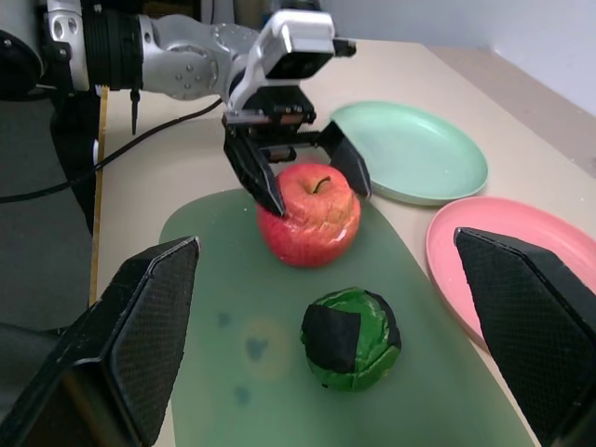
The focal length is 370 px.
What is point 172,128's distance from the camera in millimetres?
402

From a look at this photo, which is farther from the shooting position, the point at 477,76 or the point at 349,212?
the point at 477,76

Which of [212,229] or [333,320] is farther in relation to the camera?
[212,229]

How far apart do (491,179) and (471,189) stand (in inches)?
2.41

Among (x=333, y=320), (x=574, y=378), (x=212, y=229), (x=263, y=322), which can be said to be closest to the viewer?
(x=574, y=378)

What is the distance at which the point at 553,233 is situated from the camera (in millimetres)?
365

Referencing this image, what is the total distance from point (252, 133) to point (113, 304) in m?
0.230

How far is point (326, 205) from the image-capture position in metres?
0.254

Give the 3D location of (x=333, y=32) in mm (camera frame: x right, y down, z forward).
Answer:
(27, -126, 245)

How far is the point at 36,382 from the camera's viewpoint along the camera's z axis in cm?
5.3

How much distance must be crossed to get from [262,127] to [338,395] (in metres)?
0.193

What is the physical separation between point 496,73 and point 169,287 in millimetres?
827

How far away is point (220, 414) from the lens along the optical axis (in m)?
0.213

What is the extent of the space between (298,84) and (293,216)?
10.8cm

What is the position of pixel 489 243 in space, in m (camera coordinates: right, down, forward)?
(0.045, 0.005, 0.084)

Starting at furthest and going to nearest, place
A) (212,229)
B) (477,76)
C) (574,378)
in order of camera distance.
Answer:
(477,76)
(212,229)
(574,378)

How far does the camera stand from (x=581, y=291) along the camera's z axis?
6.4cm

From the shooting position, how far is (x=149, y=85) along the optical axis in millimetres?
292

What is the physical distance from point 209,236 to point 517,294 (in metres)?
0.255

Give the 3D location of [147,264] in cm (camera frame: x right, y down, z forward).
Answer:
(-2.9, 0.9, 7.3)

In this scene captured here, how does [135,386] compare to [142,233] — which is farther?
[142,233]

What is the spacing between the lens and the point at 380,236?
1.094ft

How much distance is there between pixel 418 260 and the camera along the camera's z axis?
0.321 m
